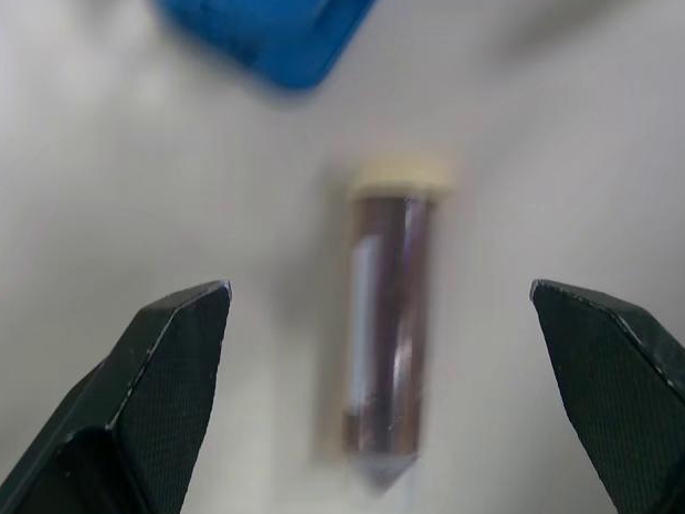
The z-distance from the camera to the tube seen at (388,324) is 5.8 inches.
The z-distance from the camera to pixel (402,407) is 5.8 inches.
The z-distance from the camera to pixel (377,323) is 5.9 inches.
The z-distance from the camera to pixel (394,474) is 5.8 inches.
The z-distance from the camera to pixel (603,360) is 2.9 inches.
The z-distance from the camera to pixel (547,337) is 3.7 inches.
